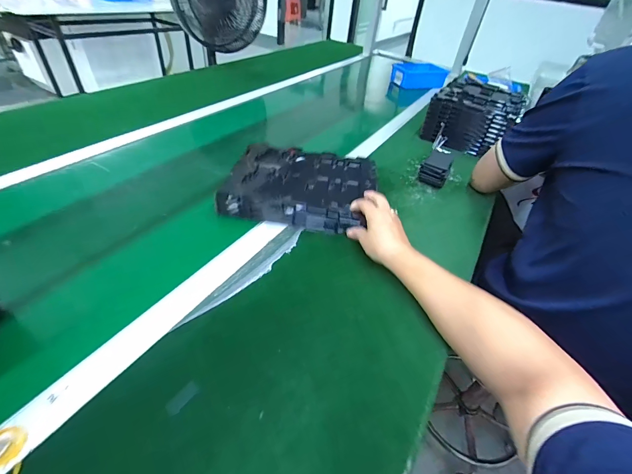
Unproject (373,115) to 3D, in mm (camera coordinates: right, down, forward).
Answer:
(354, -746, 1943)

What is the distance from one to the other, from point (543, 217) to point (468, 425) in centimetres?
75.5

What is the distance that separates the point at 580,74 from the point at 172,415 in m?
0.678

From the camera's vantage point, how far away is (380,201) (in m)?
0.505

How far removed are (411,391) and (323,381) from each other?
9.9 cm

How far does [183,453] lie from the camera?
293 mm

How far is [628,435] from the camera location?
0.246 m

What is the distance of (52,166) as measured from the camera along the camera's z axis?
66.0 cm

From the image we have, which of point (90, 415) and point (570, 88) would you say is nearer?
point (90, 415)

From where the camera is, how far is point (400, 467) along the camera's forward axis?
0.300 metres

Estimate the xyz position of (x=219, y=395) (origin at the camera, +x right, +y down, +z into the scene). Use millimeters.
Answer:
(-102, 167, 333)

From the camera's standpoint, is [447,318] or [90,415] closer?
[90,415]

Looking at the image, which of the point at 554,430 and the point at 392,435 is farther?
the point at 392,435

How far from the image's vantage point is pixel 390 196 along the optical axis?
25.71 inches

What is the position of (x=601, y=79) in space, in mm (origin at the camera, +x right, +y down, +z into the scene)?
(360, -199, 398)

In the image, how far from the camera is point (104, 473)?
276 millimetres

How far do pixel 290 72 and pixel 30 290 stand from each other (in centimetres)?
173.9

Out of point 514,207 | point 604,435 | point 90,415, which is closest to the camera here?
point 604,435

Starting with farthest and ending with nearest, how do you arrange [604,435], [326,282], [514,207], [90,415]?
[514,207]
[326,282]
[90,415]
[604,435]

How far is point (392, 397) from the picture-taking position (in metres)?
0.345

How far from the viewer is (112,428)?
30.2 cm

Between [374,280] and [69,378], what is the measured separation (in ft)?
1.235

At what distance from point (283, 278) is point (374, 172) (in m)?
0.314
